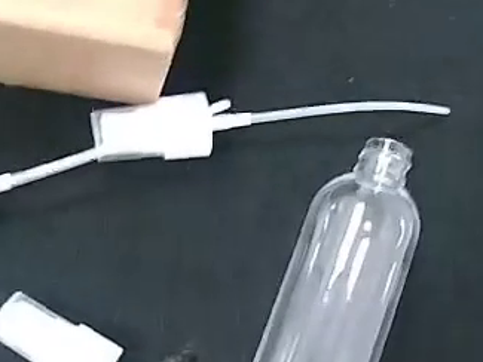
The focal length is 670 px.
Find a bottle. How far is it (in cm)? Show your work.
Pixel: (341, 290)
Endpoints: (290, 263), (397, 302)
Apparent size = √((397 - 290)² + (302 - 263)²) = 114 px
Real size ≈ 4.1 cm
Distance = focal length · real size / apparent size = 670 · 4.1 / 114 = 24.1 cm
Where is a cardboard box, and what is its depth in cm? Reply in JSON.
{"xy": [92, 20], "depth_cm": 18.9}
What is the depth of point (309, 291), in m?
0.234
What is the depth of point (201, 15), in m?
0.262
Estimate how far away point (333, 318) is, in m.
0.230
